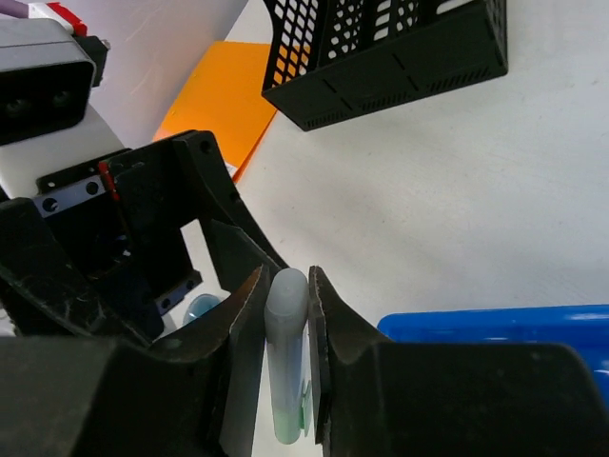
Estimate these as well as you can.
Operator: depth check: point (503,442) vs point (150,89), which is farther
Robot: Point (150,89).
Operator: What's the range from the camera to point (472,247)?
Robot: 0.327 meters.
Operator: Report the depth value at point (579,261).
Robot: 0.276 meters.
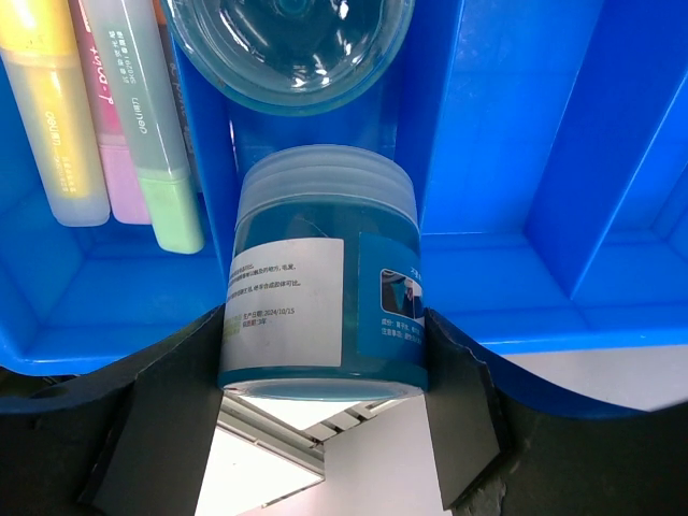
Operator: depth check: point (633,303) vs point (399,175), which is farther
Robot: Point (633,303).
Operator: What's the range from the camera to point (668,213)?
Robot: 0.241 meters.
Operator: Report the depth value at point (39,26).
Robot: 0.136 meters.
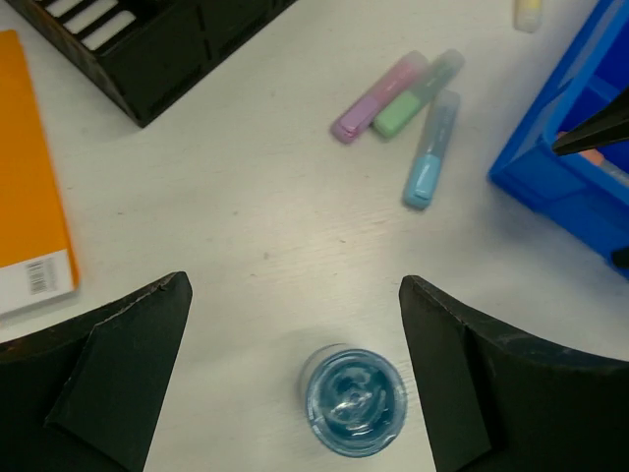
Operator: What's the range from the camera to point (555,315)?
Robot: 0.336 meters.
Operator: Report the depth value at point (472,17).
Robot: 0.395 meters.
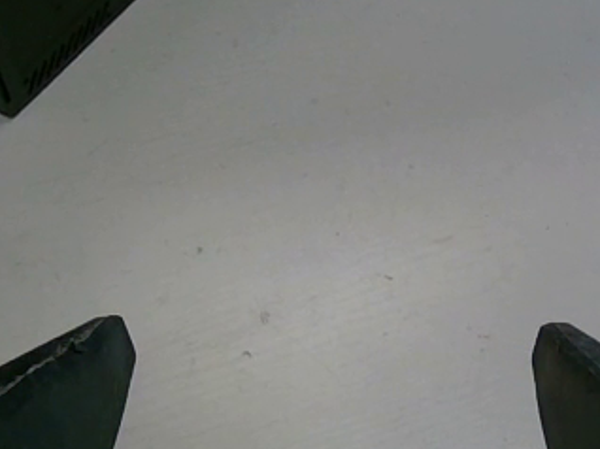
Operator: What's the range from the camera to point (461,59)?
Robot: 0.427 meters.
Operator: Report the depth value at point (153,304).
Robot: 0.352 meters.
